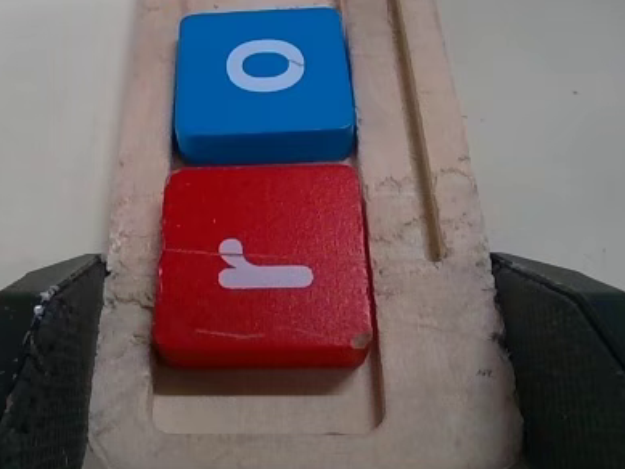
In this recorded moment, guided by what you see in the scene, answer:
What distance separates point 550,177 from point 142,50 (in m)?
0.083

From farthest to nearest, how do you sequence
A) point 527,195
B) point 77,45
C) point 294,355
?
1. point 77,45
2. point 527,195
3. point 294,355

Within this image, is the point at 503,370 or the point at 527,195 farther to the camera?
the point at 527,195

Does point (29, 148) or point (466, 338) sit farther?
point (29, 148)

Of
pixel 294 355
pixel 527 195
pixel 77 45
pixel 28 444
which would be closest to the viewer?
pixel 28 444

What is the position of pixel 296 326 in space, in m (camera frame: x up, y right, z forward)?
(-0.013, -0.002, 0.091)

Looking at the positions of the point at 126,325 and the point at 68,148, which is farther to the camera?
the point at 68,148

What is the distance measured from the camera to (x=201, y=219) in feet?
0.317

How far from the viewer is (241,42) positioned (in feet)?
0.402

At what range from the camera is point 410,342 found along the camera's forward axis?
96 millimetres

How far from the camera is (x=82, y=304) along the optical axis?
8.8 centimetres

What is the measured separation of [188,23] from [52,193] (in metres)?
0.044

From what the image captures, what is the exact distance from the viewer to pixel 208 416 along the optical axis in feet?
0.294

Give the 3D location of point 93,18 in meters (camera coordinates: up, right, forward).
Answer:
(0.051, -0.051, 0.142)

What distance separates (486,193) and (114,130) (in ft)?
0.235

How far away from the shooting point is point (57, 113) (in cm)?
12.7

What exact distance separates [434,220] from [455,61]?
4.3 cm

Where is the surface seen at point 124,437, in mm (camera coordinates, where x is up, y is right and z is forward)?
(-29, -27, 87)

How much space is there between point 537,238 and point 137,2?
0.102 m

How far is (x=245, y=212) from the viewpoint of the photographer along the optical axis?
0.099m

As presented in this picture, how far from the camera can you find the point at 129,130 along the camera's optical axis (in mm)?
117

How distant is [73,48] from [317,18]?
2.15 inches

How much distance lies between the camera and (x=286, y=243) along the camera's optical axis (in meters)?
0.098
